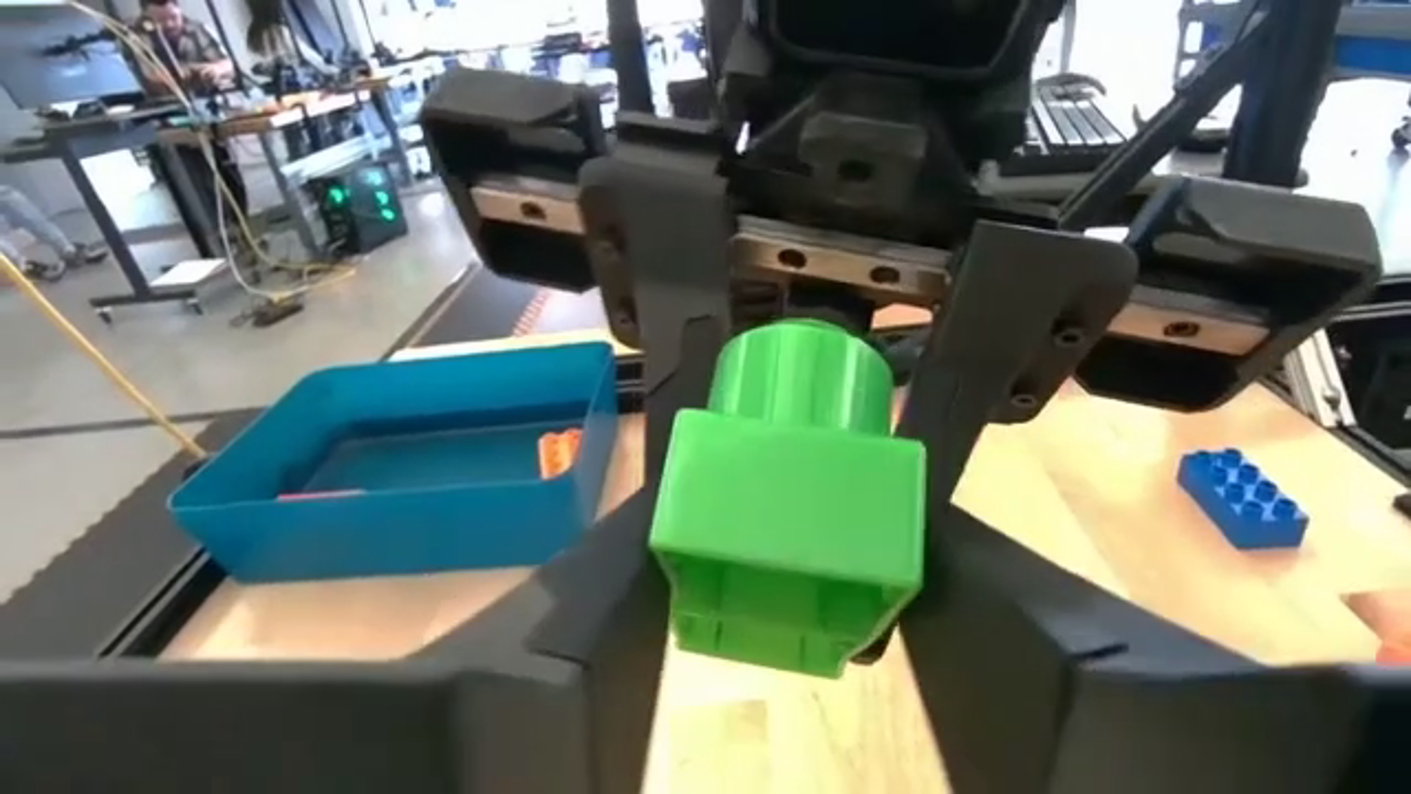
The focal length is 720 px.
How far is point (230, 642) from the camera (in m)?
0.404
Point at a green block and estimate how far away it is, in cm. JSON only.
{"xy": [790, 503], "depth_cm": 8.3}
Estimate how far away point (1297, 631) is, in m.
0.329
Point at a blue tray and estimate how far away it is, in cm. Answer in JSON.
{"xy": [408, 437], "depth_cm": 57.8}
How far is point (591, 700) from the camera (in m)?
0.065
